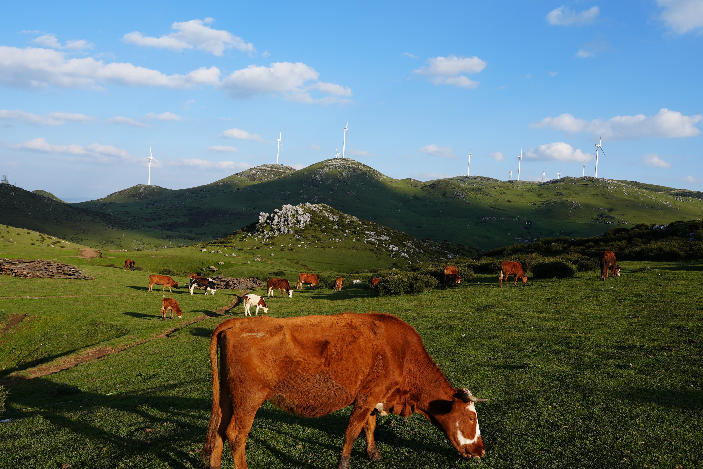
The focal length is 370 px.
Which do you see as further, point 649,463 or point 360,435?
point 360,435

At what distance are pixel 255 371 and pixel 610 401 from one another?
859 cm

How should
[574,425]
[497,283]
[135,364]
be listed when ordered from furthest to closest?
[497,283] → [135,364] → [574,425]

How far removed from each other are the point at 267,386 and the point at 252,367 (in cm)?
43

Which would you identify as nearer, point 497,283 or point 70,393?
point 70,393

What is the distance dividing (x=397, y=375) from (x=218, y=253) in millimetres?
69086

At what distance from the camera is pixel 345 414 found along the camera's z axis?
902 cm

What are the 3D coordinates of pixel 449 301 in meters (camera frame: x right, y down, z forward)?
(7.25, 4.93, 27.09)

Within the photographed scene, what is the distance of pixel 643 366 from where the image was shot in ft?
37.0

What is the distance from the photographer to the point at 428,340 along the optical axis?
16578 mm

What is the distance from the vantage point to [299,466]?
22.7 ft

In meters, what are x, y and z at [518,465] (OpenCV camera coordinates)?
(2.99, 4.17, 6.60)

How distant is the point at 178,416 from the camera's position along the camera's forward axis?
9.60 m

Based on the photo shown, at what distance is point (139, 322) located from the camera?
80.3ft

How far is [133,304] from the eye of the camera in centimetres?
2997

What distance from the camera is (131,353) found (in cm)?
1838

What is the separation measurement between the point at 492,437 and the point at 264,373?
5014 millimetres

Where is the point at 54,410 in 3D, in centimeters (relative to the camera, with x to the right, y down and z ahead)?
(-895, 530, 1105)

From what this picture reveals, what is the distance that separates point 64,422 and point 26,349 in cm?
1520

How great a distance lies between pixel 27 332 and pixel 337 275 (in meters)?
38.4

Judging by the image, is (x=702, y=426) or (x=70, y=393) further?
(x=70, y=393)

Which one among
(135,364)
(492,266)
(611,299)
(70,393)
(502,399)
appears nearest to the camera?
(502,399)

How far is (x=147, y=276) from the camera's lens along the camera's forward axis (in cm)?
4719
